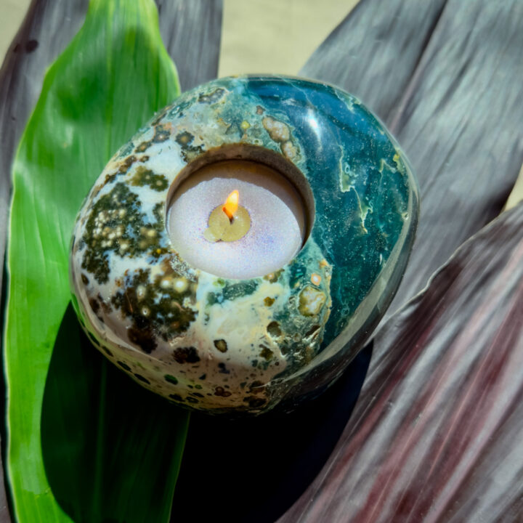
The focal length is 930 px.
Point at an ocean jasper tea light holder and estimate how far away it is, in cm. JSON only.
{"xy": [244, 245], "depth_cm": 25.4}
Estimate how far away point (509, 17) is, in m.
0.335
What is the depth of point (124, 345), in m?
0.246
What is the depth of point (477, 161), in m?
0.324
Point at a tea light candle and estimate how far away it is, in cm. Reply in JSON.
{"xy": [247, 225], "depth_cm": 25.7}
